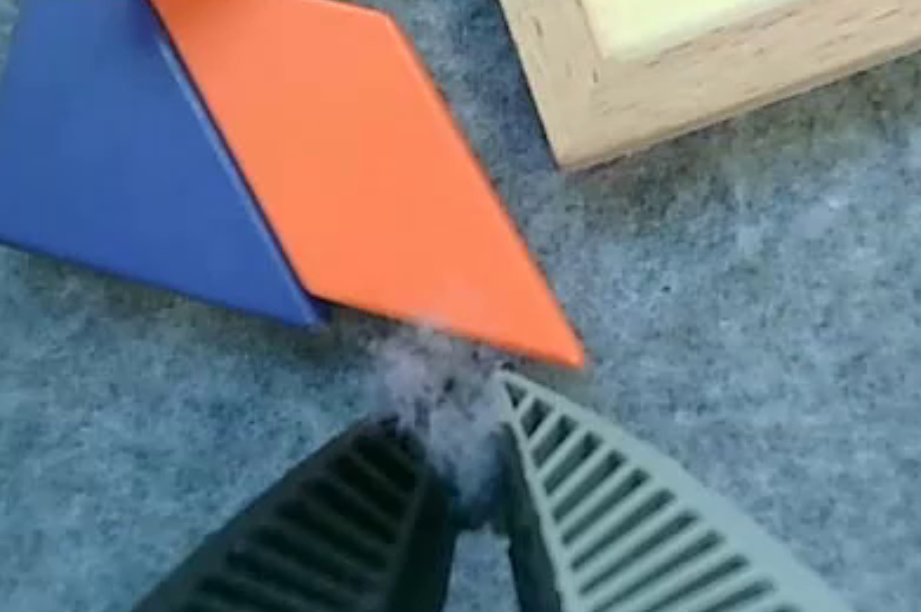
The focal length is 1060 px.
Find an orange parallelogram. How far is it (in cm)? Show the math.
Pixel: (370, 187)
Opposite edges: (272, 225), (454, 122)
Size in the image = sqrt((454 - 272)**2 + (225 - 122)**2) = 209 px
True size ~ 2.5 cm
Depth = focal length * true size / size in the image = 1060 * 2.5 / 209 = 12.7 cm
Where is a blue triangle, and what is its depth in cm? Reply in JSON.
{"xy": [104, 173], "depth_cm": 12.9}
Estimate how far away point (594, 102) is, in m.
0.125
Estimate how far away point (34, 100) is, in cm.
13.0
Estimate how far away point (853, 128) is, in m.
0.131
